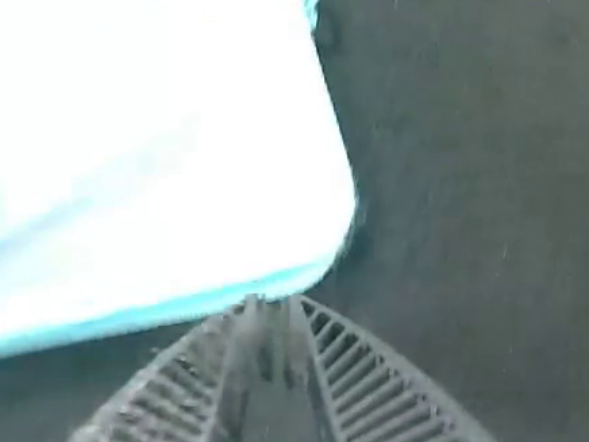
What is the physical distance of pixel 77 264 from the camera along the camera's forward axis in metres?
0.19

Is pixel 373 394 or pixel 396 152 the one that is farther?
pixel 396 152

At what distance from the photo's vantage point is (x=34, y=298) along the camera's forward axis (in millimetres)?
188

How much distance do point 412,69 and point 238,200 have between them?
87mm

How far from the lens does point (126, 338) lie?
189 mm

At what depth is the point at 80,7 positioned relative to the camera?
0.757 ft

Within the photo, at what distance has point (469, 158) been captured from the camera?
22.0cm

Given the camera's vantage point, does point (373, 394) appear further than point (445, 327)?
No

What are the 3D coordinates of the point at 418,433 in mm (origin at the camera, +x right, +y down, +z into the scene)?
(19, 33, 93)

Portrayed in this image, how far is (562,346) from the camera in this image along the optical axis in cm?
19.6

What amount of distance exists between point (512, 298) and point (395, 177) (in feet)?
0.19

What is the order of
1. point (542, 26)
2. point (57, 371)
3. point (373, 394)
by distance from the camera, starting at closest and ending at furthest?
point (373, 394) < point (57, 371) < point (542, 26)

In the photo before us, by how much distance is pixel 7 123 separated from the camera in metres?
0.21

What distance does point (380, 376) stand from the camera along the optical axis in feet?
0.35

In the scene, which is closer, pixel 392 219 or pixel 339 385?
pixel 339 385

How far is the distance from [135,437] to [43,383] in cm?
10.5

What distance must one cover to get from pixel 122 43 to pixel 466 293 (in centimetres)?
15.0

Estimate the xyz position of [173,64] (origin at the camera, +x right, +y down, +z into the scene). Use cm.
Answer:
(-4.3, -5.6, 22.4)

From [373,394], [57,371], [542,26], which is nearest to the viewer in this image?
[373,394]

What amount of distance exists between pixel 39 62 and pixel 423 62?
0.457 feet

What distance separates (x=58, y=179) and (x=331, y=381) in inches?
5.30

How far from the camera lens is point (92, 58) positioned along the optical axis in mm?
223

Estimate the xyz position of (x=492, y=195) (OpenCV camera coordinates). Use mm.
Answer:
(70, -9, 215)
